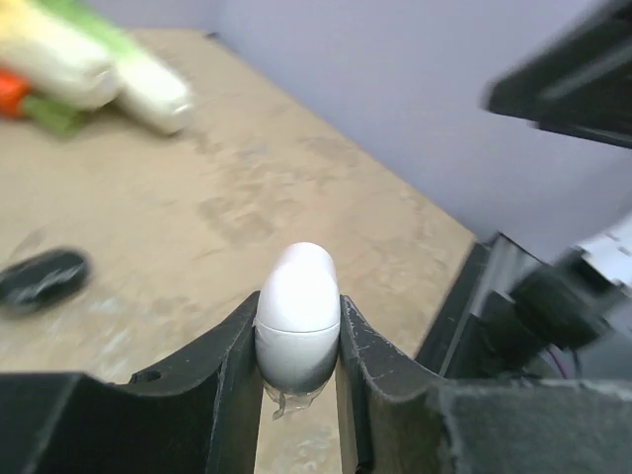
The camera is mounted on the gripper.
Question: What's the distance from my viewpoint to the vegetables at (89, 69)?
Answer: Approximately 39.6 cm

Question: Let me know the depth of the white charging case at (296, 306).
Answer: Approximately 10.6 cm

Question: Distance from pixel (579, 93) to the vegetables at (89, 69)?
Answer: Approximately 44.0 cm

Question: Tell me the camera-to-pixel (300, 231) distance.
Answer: Approximately 48.5 cm

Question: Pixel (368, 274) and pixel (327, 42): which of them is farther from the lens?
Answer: Pixel (327, 42)

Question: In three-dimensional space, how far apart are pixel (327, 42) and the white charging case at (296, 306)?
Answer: Approximately 73.2 cm

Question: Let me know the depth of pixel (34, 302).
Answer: Approximately 27.7 cm

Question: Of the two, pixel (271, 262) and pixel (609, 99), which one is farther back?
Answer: Pixel (271, 262)

